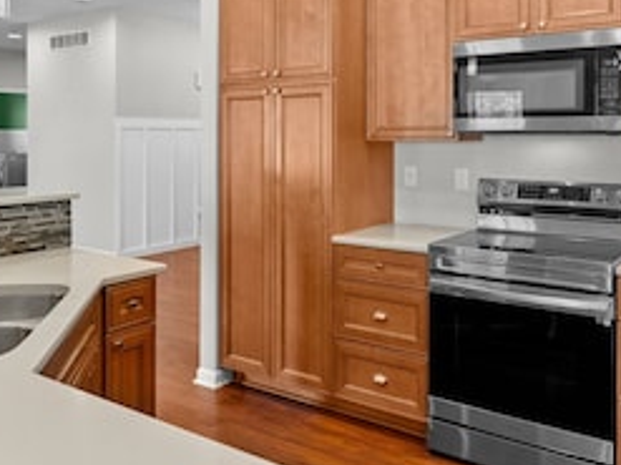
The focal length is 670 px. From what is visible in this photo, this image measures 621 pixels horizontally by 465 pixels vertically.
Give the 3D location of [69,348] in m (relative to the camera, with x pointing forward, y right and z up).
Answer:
(1.92, -0.66, -0.31)

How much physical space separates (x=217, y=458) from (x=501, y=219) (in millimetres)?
2432

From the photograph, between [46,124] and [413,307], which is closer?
[413,307]

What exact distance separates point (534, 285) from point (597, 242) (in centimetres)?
52

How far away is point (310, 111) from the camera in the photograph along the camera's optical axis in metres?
3.22

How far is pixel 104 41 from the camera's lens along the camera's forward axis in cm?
688

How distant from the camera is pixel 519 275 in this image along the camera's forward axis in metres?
2.63

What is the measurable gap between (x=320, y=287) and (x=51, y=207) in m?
1.28

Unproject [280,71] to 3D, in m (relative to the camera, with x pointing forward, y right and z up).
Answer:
(3.29, -0.15, 0.82)

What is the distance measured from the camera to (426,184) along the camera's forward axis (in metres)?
3.54

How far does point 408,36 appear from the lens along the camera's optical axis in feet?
10.4

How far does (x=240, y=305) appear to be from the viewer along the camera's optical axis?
3.61 m

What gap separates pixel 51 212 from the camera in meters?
2.84

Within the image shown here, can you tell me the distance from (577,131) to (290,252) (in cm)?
146

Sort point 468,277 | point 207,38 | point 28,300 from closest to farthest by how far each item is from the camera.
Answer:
point 28,300, point 468,277, point 207,38

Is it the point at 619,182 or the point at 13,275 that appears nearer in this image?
the point at 13,275

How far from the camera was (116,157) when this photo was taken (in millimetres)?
6876

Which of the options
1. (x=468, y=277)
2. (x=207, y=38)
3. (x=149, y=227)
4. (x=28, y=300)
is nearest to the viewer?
(x=28, y=300)

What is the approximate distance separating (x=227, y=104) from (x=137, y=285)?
4.69ft

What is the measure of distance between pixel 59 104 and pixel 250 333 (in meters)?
4.94

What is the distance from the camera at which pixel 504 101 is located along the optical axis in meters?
2.88

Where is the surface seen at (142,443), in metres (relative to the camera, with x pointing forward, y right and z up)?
(1.13, -0.27, -0.33)

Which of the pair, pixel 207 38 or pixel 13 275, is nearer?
pixel 13 275
